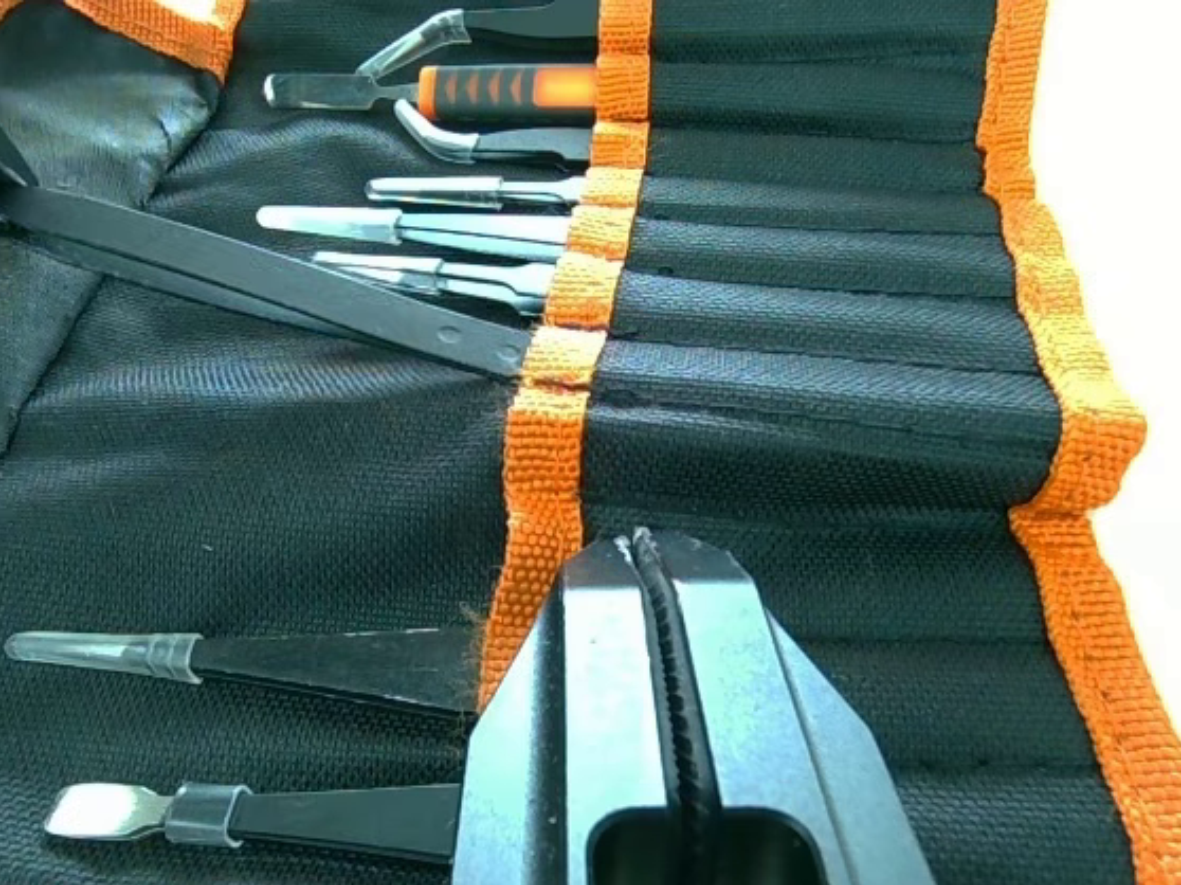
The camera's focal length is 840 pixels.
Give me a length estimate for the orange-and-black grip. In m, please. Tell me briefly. That's around 0.034 m.
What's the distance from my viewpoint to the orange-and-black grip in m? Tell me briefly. Roughly 0.155 m.
